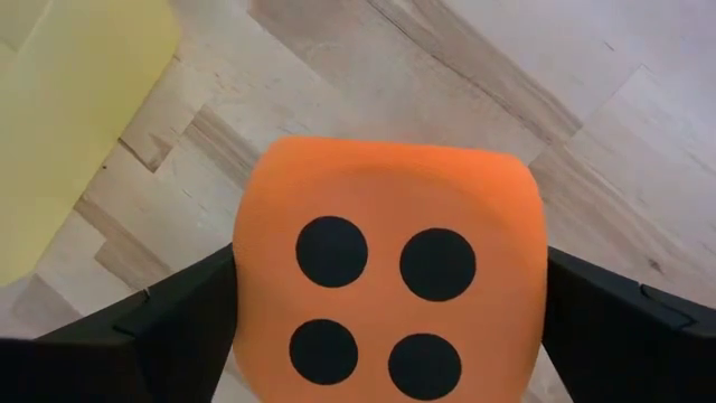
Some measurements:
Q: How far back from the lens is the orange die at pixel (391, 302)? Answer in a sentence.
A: It's 8.6 cm away.
